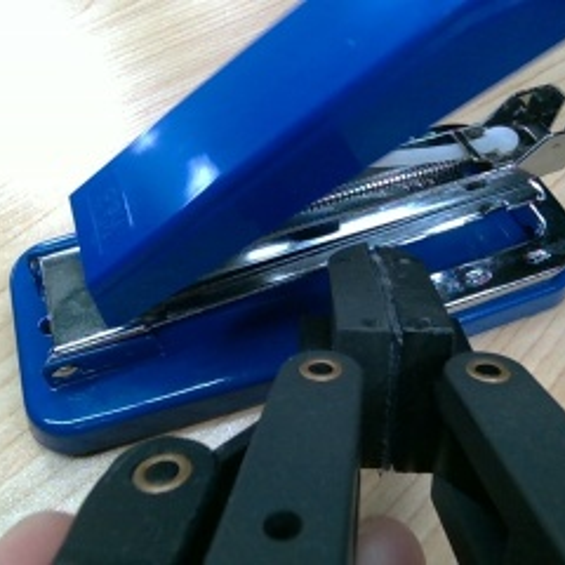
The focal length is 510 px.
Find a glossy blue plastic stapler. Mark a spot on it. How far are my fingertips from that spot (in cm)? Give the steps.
Where the fingertips would meet: at (363, 316), depth ≈ 11.4 cm
Glossy blue plastic stapler: at (293, 168), depth ≈ 8.0 cm
Ahead = object depth − fingertip depth = 8.0 − 11.4 = -3.4 cm
Right of the fingertips ≈ -1.4 cm
Down from the fingertips ≈ -2.5 cm
Straight-line distance = √(ahead² + right² + down²) = √((-3.4)² + (-1.4)² + (-2.5)²) = 4.4 cm
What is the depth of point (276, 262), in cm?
10.8
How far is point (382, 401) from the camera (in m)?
0.071
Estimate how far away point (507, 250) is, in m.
0.125
